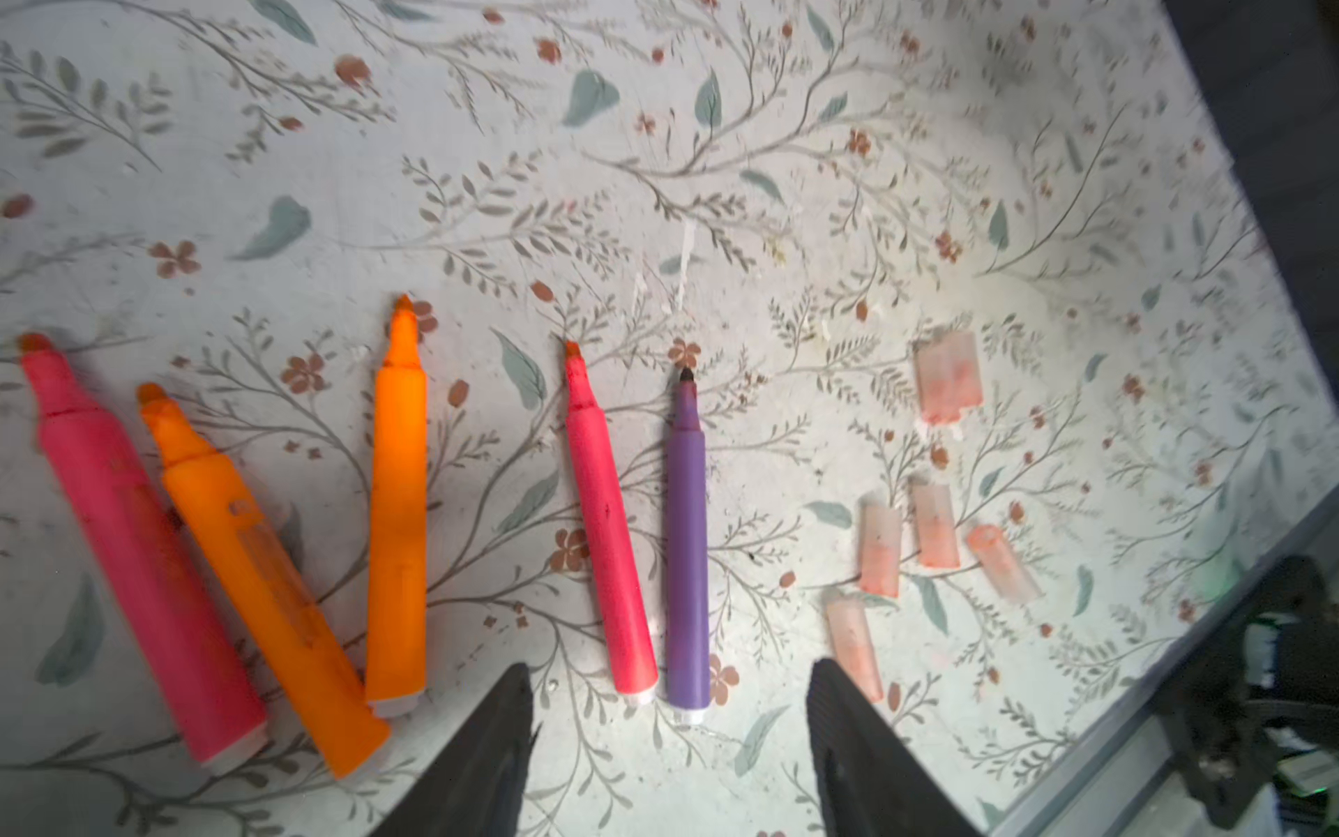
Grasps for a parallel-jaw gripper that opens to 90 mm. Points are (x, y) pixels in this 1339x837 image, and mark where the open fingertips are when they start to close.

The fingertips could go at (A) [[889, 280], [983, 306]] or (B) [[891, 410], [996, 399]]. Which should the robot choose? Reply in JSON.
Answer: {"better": "B", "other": "misses"}

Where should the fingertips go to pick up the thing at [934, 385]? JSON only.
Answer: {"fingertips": [[897, 389], [983, 375]]}

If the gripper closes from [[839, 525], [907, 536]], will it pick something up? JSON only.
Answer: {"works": true}

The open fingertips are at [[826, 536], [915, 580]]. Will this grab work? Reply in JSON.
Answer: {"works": true}

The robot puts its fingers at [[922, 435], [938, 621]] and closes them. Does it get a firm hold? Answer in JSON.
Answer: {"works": true}

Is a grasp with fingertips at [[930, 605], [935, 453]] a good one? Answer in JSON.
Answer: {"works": true}

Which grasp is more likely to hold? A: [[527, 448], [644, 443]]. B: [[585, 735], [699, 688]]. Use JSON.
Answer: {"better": "A", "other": "slips"}

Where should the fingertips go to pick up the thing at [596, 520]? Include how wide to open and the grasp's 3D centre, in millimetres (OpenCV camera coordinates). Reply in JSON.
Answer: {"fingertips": [[550, 520], [646, 495]], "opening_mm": 37, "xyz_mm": [-26, 31, 176]}

